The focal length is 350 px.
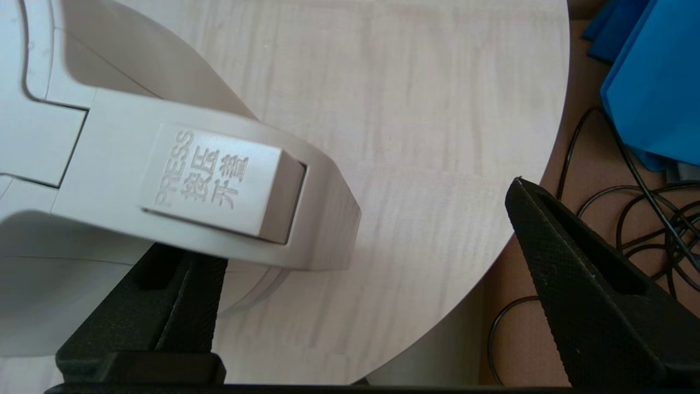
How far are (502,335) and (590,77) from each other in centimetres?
41.3

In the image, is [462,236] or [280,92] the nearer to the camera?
[462,236]

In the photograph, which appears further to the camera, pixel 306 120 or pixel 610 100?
pixel 610 100

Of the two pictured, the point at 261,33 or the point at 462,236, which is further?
the point at 261,33

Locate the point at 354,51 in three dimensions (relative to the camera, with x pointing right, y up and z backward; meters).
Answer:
(0.002, 0.113, -0.269)

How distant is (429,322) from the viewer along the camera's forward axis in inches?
8.82

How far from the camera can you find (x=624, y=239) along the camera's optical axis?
487 millimetres

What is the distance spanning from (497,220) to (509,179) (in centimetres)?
2.9

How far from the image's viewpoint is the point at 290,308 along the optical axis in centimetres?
23.8

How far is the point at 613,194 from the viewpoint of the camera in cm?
50.1

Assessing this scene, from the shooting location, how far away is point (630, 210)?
49.3cm

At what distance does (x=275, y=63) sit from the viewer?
277mm

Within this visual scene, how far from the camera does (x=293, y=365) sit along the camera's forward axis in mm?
231

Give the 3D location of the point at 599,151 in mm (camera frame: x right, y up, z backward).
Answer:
(365, 70, -513)

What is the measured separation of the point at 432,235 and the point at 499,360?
0.341 meters

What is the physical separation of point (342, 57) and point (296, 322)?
196 mm

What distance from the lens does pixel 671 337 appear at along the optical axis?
62mm

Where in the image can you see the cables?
[645,218]
